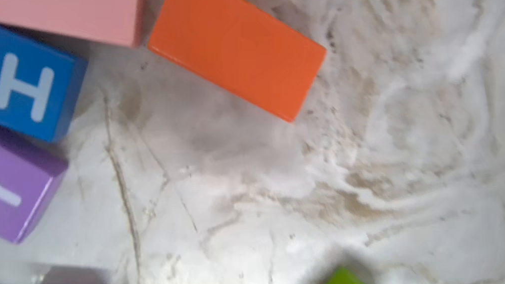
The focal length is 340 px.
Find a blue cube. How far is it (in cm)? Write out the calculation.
Pixel: (26, 78)
Edge pixels: (7, 127), (38, 42)
Apparent size = sqrt((38 - 7)**2 + (127 - 42)**2) = 90 px
Actual size ~ 2.9 cm
Distance from the camera = focal length * actual size / apparent size = 340 * 2.9 / 90 = 11.0 cm
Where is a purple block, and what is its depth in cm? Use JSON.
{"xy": [6, 180], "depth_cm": 11.8}
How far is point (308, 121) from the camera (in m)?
0.146
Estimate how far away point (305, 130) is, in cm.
14.7
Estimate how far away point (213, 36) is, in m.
0.118
